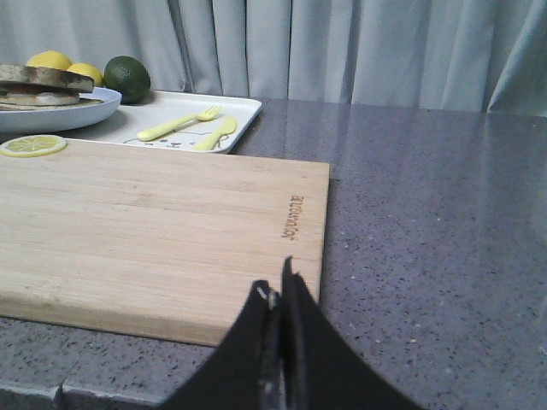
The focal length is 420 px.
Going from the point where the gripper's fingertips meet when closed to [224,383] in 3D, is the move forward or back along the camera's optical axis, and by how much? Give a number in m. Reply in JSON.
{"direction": "back", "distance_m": 0.049}

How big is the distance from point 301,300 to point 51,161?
36.5 centimetres

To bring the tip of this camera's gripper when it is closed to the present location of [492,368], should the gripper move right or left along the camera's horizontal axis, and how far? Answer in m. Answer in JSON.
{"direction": "right", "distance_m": 0.107}

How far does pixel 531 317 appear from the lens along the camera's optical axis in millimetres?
247

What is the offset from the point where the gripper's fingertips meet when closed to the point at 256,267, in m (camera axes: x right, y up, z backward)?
(-0.011, -0.012, -0.135)

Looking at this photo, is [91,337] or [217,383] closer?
[217,383]

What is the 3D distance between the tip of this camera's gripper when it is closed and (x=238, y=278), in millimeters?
128

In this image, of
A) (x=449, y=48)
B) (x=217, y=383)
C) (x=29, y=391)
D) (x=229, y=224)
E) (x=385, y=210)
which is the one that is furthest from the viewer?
(x=449, y=48)

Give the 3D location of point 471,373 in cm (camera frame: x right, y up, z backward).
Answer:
(9.8, -8.7, -20.8)

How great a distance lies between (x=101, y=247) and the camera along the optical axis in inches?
10.47

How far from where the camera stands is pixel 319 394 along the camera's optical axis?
0.06m

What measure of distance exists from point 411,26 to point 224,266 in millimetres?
591

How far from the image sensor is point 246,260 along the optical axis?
25.8 cm

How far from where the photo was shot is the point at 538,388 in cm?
20.1

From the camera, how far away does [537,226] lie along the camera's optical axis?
1.149ft

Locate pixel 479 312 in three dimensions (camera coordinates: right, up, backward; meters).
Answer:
(0.123, -0.069, -0.250)

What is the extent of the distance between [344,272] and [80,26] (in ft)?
2.31

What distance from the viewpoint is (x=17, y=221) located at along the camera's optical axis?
0.29 m

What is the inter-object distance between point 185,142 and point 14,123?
0.18 m

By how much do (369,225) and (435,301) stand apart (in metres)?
0.09

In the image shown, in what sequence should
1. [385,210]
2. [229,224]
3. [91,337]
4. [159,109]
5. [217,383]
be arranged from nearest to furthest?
[217,383], [91,337], [229,224], [385,210], [159,109]

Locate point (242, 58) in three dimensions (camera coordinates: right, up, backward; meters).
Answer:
(-0.050, 0.240, -0.741)

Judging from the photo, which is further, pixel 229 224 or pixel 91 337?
pixel 229 224

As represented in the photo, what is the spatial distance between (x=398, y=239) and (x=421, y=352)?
0.376 feet

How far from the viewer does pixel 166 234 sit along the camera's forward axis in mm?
282

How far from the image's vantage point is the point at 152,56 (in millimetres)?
768

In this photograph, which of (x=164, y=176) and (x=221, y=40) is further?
(x=221, y=40)
